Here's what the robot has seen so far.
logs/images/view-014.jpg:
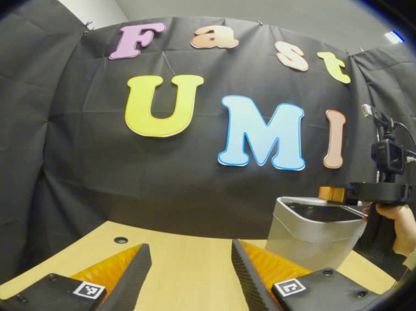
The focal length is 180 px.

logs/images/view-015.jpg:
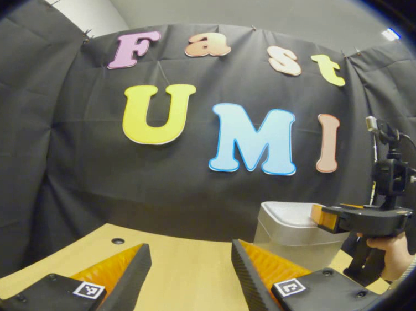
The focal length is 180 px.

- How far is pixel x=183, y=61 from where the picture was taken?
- 33.8 in
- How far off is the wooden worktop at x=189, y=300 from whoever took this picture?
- 12.8 in
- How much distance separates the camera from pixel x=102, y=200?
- 29.8 in
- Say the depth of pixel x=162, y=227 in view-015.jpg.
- 29.7 in
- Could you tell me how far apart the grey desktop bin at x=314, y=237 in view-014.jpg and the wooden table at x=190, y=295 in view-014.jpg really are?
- 14.2 in
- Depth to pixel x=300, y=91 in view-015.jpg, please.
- 33.1 in
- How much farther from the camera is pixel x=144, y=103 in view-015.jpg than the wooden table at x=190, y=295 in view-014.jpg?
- 18.9 in
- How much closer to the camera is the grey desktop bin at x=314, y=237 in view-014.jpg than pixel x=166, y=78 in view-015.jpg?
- 21.9 in
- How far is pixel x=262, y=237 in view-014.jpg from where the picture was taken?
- 29.2 in
